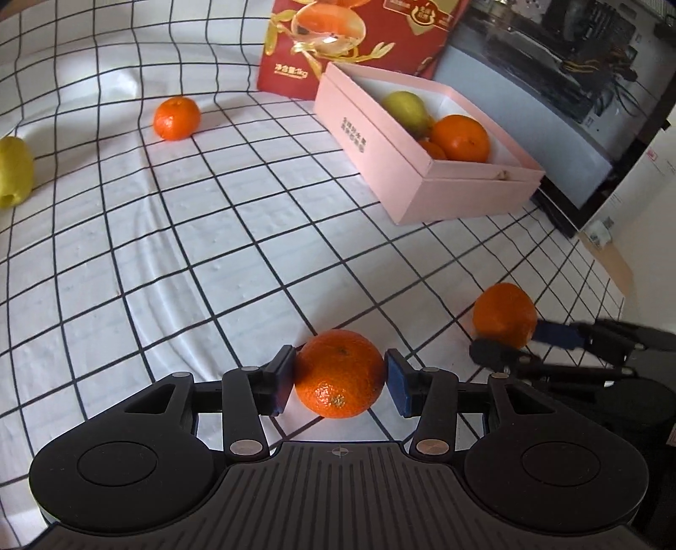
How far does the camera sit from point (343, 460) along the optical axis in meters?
0.06

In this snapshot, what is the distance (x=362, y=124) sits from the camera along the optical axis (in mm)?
257

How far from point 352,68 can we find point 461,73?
0.20 m

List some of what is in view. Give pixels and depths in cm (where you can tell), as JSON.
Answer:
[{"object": "small mandarin", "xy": [176, 118], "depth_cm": 22.7}, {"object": "checked cloth", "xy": [211, 253], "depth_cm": 19.3}, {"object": "yellow pear", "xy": [14, 171]}]

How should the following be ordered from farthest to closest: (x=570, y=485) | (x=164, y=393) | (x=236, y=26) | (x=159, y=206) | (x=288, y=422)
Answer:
(x=236, y=26), (x=159, y=206), (x=288, y=422), (x=164, y=393), (x=570, y=485)

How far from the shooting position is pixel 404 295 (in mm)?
216

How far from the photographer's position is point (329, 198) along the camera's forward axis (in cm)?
25.3

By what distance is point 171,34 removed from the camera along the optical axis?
0.24 metres

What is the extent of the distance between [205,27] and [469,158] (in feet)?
1.13

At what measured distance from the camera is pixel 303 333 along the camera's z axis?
0.589ft

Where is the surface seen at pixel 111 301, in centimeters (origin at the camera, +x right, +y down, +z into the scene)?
(-13.5, 1.3, 15.3)

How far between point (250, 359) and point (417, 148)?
0.18 meters

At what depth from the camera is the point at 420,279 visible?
229mm

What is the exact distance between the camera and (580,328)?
0.595 ft

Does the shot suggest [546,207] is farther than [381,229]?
Yes

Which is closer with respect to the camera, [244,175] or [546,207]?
[244,175]

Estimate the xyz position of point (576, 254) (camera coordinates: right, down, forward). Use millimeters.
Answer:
(325, -34, 342)

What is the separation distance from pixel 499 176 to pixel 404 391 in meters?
0.24
